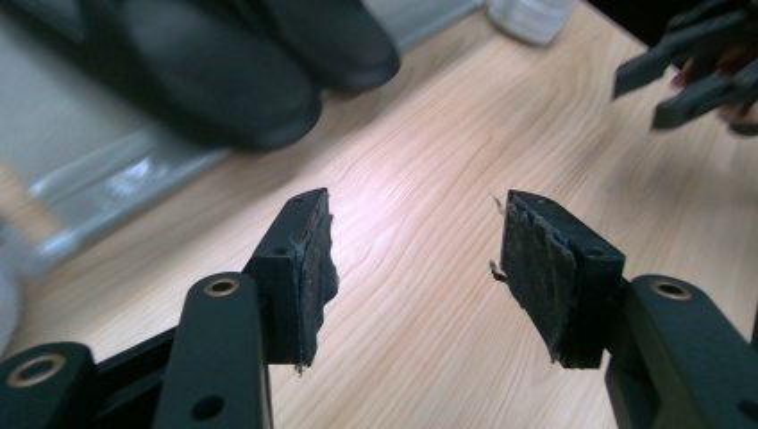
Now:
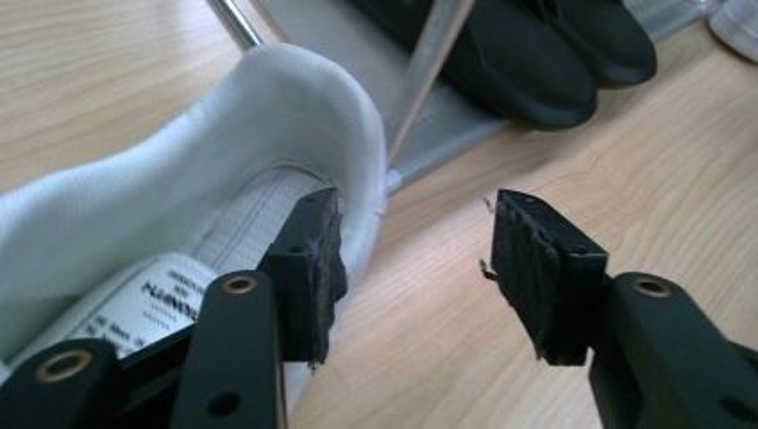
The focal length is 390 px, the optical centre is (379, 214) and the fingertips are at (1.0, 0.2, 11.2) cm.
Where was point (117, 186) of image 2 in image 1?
out of view
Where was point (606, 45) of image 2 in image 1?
[347, 54]
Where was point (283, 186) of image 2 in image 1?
out of view
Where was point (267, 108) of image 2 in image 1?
out of view
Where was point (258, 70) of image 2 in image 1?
out of view
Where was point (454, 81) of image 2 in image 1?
[160, 116]
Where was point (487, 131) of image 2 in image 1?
[207, 163]
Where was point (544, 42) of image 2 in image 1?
[261, 60]
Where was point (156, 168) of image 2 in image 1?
out of view
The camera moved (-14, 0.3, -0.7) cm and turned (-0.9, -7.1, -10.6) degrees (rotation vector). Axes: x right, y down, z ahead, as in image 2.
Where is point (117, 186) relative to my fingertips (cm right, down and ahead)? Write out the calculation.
Same point in image 1: out of view, so can't triangulate
Estimated depth: about 13.7 cm
Right of the camera = (x - centre x) * depth / focal length = (117 - 379) * 13.7 / 390 = -9.2 cm
Down from the camera = (y - centre y) * depth / focal length = (186 - 214) * 13.7 / 390 = -1.0 cm
Offset = (right, down, depth) - fingertips = (-9.2, -1.0, 13.7) - (1.0, 0.2, 11.2) = (-10.2, -1.2, 2.5) cm
Between the fingers? no
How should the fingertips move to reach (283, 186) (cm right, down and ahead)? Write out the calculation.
Same point in image 1: out of view, so can't triangulate
Estimated depth: about 18.5 cm
Right of the camera = (x - centre x) * depth / focal length = (283 - 379) * 18.5 / 390 = -4.6 cm
Down from the camera = (y - centre y) * depth / focal length = (186 - 214) * 18.5 / 390 = -1.3 cm
Offset = (right, down, depth) - fingertips = (-4.6, -1.3, 18.5) - (1.0, 0.2, 11.2) = (-5.6, -1.5, 7.3) cm
Between the fingers? no
